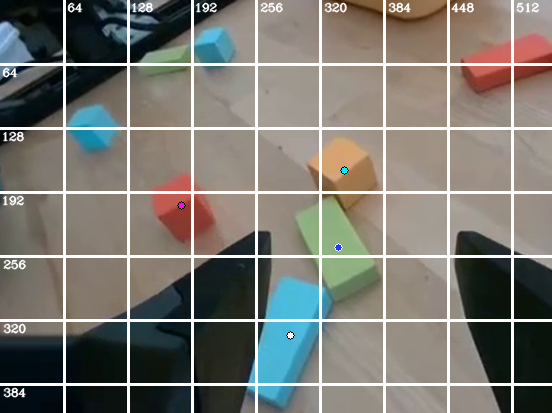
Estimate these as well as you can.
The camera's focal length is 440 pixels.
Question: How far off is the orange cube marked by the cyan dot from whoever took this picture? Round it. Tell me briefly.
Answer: Looks like 27 cm.

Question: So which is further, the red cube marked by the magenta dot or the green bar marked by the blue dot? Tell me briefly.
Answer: The red cube, I'd say.

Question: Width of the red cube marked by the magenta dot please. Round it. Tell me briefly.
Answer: That'd be about 3 cm.

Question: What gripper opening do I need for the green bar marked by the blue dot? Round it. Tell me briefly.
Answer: 3 cm

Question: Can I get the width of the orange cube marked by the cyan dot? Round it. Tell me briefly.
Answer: I'd put it at 4 cm.

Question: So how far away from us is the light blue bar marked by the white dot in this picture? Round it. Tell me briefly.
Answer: It's about 22 cm away.

